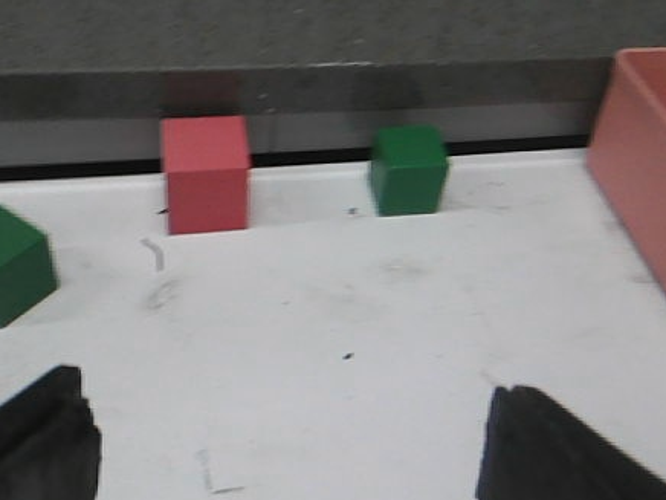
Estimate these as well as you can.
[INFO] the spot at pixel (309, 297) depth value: 20.3 inches
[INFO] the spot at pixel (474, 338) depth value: 19.9 inches
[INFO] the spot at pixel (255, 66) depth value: 21.3 inches
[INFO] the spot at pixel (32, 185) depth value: 22.4 inches
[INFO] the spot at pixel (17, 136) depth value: 21.8 inches
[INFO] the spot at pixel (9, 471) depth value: 3.2 inches
